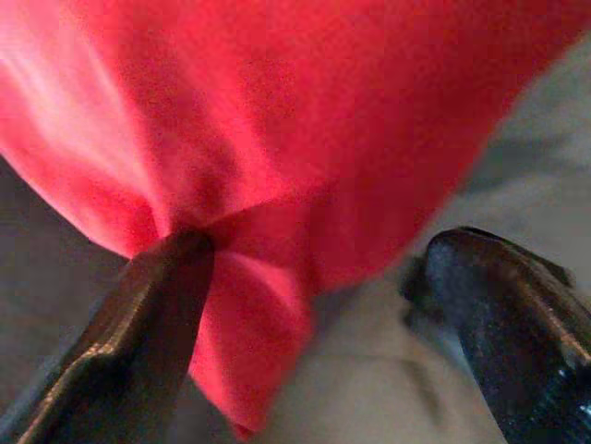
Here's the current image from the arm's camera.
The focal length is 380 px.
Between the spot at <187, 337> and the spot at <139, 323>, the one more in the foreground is the spot at <139, 323>.
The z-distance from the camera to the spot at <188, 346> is eight centimetres.
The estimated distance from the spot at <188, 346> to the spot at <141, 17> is seven centimetres.
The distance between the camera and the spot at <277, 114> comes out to seven centimetres.
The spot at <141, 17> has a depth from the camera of seven centimetres.
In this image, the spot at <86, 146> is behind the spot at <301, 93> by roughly three centimetres.
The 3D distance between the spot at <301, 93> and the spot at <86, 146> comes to six centimetres.
